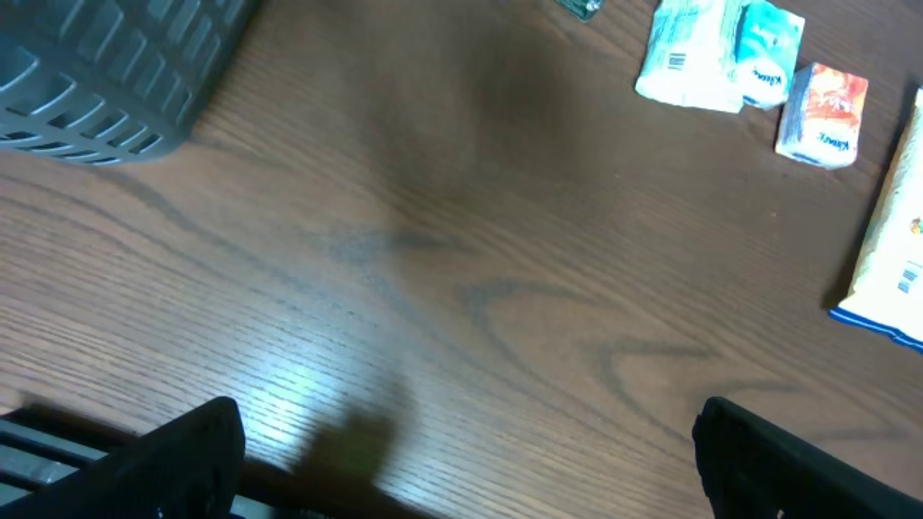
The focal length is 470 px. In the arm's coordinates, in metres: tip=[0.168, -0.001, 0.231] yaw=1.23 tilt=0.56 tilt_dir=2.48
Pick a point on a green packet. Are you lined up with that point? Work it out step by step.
Green packet: pixel (770, 28)
Going straight down, the gripper lands at: (398, 330)
Gap right in the image ≈ 0.283 m
Gap up in the image ≈ 0.237 m
Image right, in the arm's axes = (cos(yaw), sin(yaw)) = (cos(1.23), sin(1.23)) = (0.334, 0.942)
Image up, in the arm's axes = (-sin(yaw), cos(yaw)) = (-0.942, 0.334)
Move = gap right × image right + gap up × image up = 0.283 × (0.334, 0.942) + 0.237 × (-0.942, 0.334) = (-0.129, 0.346) m
Goal = tip + move = (0.168, -0.001) + (-0.129, 0.346) = (0.039, 0.345) m
Length of the move = √((-0.129)² + 0.346²) = 0.369 m
Lined up (within 0.02 m)? 0.369 ≥ 0.02, so no
